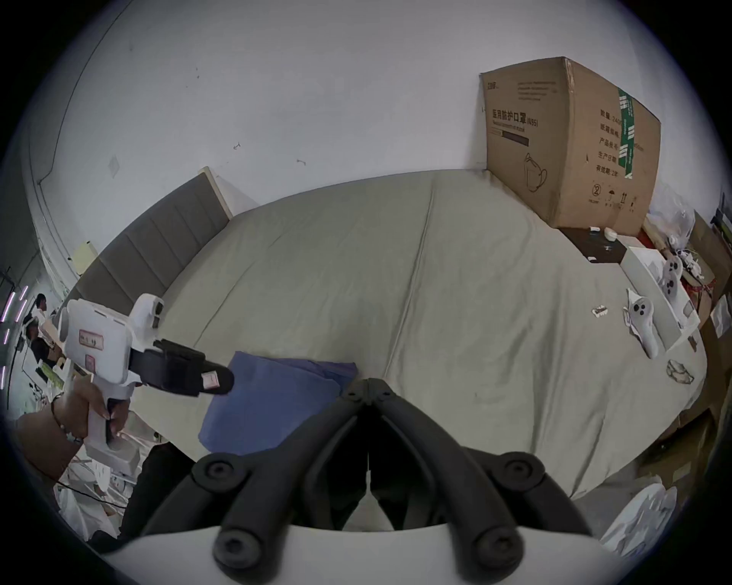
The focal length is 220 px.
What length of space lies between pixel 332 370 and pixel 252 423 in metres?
0.15

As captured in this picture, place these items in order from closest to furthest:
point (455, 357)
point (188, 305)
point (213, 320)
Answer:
point (455, 357)
point (213, 320)
point (188, 305)

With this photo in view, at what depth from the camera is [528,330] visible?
11.32 inches

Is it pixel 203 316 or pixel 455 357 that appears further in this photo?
pixel 203 316

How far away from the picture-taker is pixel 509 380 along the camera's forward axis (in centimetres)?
24.4

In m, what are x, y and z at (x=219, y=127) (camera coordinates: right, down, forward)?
(-0.808, -0.916, 0.773)

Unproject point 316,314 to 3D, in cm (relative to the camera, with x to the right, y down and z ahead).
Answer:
(-9.6, 4.1, 41.1)

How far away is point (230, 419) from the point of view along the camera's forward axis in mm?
263

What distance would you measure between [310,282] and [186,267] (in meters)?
0.81

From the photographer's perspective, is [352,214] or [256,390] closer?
[256,390]

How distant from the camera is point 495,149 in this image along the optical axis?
0.72 meters

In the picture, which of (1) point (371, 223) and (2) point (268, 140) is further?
(2) point (268, 140)

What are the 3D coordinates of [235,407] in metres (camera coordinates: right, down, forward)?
(-0.211, 0.186, 0.278)

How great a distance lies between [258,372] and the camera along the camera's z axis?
32.4cm

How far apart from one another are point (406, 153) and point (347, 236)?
0.65m

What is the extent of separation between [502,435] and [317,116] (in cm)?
123.7

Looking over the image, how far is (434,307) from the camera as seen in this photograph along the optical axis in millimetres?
364

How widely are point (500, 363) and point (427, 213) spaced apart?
0.48 meters

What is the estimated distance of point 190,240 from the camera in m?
0.86

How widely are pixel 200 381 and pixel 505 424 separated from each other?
1.227ft

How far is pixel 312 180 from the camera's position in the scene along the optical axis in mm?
1038

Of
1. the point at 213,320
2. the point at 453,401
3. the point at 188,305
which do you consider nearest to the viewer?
the point at 453,401

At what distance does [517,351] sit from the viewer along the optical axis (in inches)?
10.59
